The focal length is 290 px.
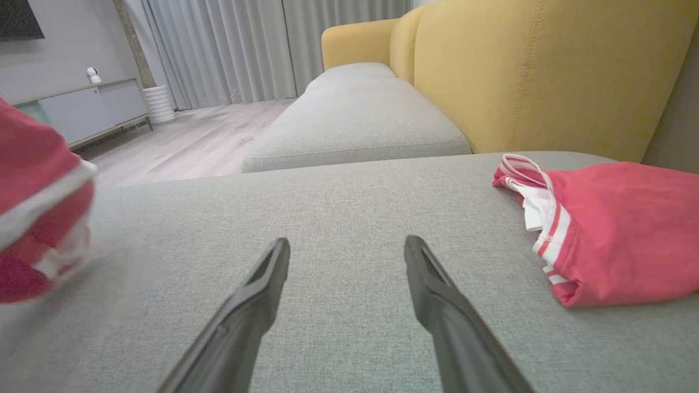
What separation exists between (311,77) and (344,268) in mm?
3800

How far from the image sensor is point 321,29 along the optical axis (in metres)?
3.46

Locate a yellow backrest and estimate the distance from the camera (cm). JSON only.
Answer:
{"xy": [550, 66], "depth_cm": 51.7}

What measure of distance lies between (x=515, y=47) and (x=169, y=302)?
2.159 ft

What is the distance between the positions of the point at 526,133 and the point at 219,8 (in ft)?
12.61

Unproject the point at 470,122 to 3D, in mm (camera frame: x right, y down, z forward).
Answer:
(299, -182, 726)

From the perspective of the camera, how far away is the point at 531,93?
1.787ft

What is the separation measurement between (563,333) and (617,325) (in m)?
0.04

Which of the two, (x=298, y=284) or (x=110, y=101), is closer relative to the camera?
(x=298, y=284)

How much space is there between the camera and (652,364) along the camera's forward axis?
151 millimetres

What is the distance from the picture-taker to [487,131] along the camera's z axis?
2.130ft

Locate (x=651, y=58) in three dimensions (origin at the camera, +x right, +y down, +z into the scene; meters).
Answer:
(0.522, -0.240, 0.494)

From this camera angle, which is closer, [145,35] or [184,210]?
[184,210]

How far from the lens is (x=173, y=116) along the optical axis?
328.8cm

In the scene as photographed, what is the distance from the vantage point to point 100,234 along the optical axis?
0.32 m

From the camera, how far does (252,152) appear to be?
71.9 centimetres

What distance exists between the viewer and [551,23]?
0.49 meters

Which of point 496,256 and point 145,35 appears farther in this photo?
point 145,35
